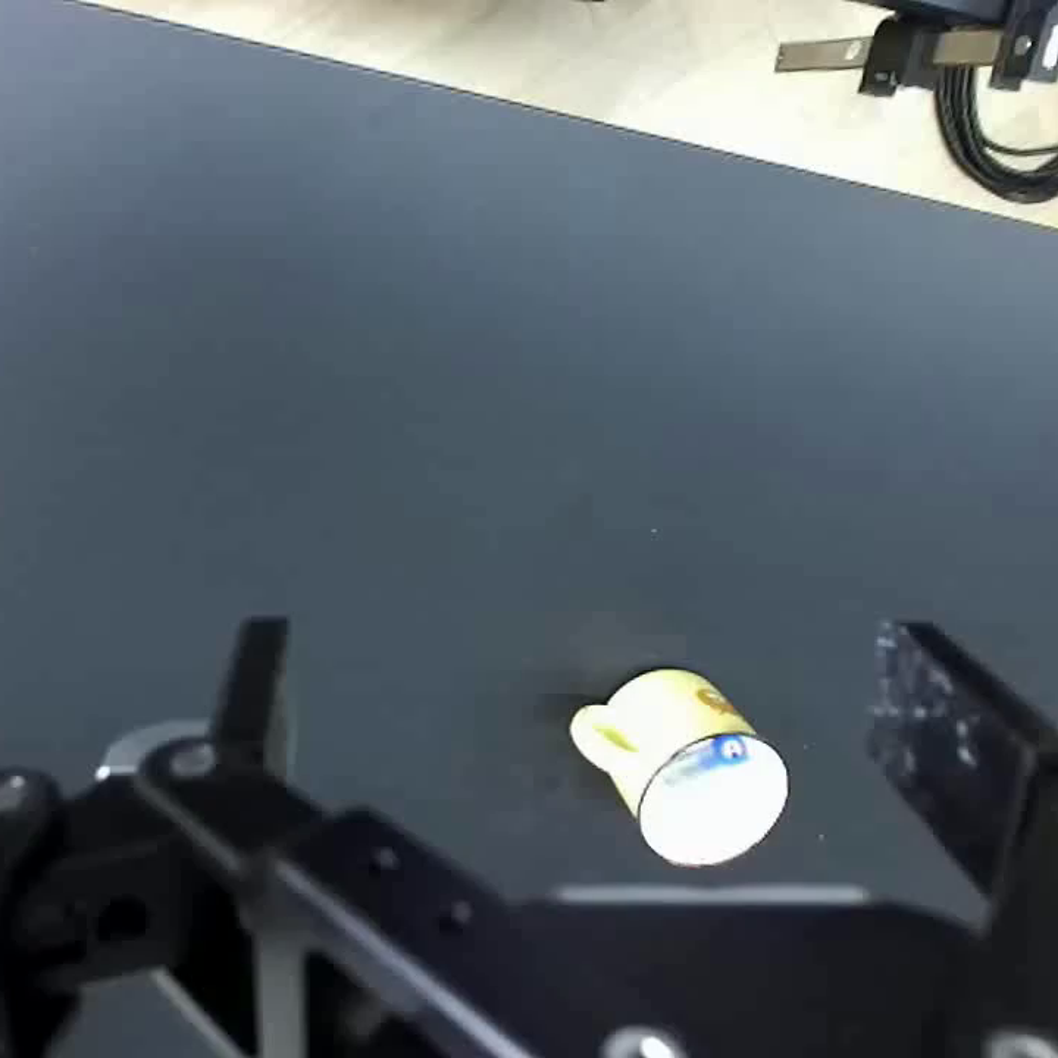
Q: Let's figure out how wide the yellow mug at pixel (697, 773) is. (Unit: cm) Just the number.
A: 12.2
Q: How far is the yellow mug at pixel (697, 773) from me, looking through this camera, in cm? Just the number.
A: 63.8
